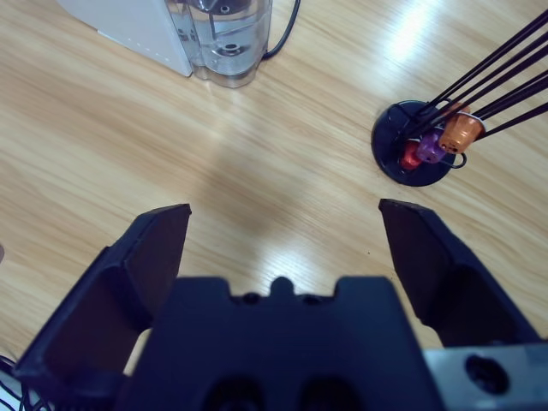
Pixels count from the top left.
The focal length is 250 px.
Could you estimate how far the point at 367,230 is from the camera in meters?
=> It's roughly 0.315 meters from the lens.
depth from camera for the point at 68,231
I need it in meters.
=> The point at 68,231 sits about 0.281 meters away.
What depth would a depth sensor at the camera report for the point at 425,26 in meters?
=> Roughly 0.344 meters.
